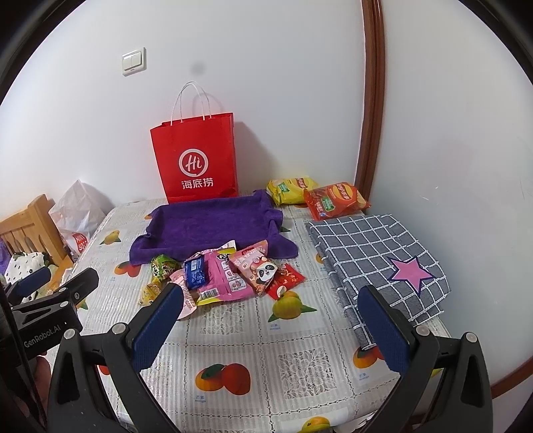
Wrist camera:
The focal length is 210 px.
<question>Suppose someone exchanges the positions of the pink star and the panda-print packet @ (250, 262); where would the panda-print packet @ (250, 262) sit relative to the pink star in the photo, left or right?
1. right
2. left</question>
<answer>1. right</answer>
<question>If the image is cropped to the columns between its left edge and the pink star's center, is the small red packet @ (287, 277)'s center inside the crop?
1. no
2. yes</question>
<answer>2. yes</answer>
